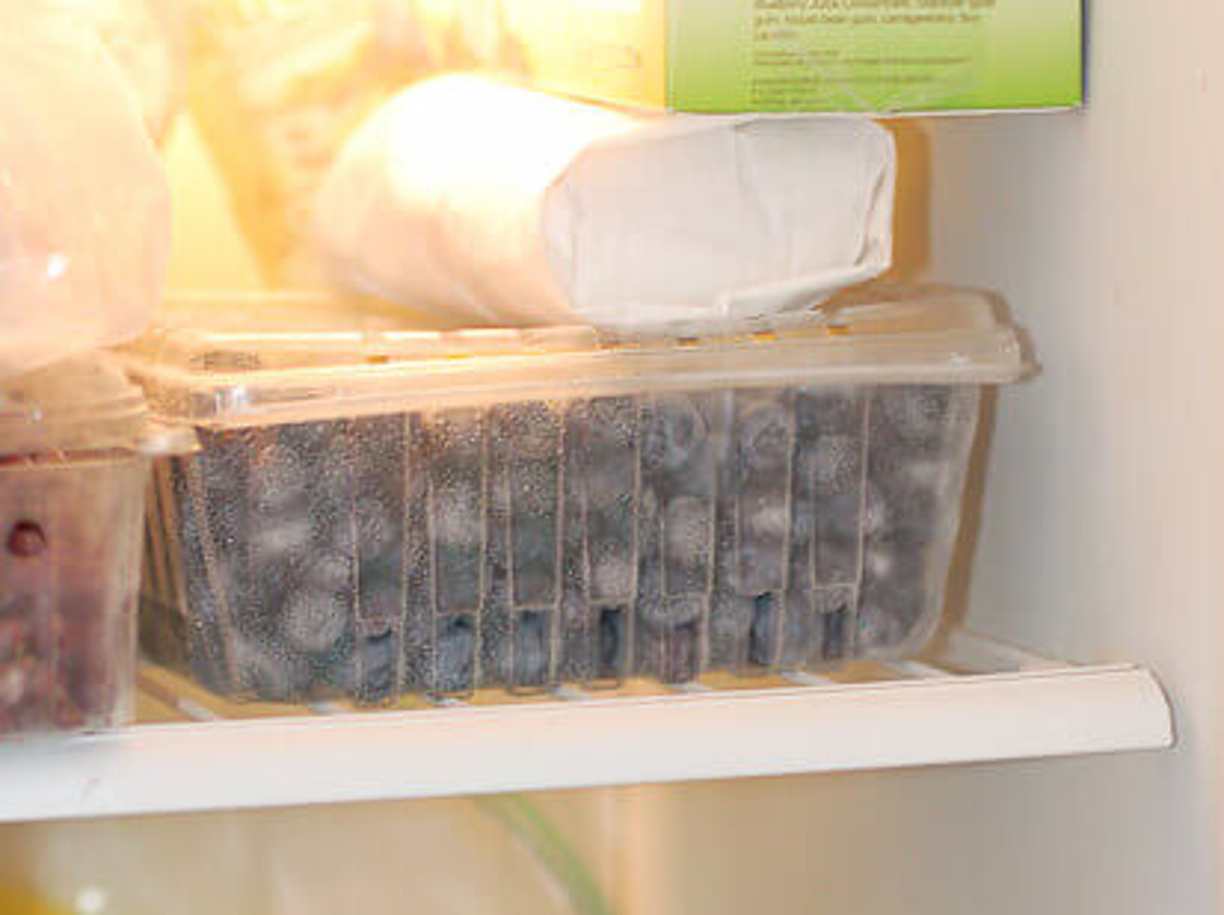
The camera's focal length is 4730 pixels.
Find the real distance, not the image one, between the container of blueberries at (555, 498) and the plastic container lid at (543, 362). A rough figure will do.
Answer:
3 centimetres
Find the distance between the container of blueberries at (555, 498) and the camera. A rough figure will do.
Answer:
97 centimetres
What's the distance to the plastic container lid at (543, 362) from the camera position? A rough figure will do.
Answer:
96 centimetres
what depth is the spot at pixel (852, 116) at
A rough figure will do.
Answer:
97 centimetres
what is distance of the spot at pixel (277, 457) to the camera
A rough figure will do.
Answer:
95 centimetres
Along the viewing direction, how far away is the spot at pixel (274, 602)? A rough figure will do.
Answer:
96 centimetres
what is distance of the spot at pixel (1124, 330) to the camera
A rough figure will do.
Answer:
98 centimetres
